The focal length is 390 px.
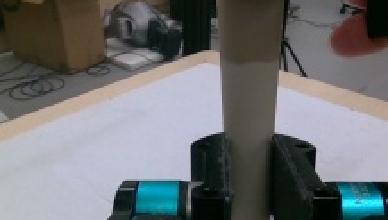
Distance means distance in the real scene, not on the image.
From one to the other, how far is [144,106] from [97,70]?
1930 millimetres

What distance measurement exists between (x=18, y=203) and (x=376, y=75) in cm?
243.7

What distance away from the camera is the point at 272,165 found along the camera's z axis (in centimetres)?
10.1

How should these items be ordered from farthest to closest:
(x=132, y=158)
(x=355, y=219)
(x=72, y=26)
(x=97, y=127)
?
(x=72, y=26) > (x=97, y=127) > (x=132, y=158) > (x=355, y=219)

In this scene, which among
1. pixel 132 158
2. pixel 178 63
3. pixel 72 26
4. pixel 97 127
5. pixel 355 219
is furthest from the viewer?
pixel 72 26

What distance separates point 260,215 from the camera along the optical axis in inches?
4.14

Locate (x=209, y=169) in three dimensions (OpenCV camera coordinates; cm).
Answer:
(0.4, 1.3, 8.5)

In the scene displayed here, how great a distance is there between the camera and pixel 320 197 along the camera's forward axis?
0.073m

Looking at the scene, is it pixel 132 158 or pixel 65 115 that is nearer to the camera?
pixel 132 158

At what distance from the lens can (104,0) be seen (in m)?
3.003

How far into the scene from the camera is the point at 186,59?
72.2cm

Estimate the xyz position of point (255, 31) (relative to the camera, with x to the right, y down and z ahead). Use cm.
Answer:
(1.3, -1.7, 8.7)

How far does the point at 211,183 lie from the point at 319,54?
9.197 feet

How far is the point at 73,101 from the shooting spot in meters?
0.565

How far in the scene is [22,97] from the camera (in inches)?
79.16

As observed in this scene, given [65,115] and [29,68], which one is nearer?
[65,115]

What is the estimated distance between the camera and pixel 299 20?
3.497m

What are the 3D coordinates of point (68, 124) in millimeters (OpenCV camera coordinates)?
(-145, 18, 461)

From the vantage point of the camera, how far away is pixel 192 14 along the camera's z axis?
4.699 ft

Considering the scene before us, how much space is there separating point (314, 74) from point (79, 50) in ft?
4.565

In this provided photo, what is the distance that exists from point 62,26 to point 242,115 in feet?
7.297

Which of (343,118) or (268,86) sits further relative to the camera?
(343,118)

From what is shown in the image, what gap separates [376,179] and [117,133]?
281 millimetres
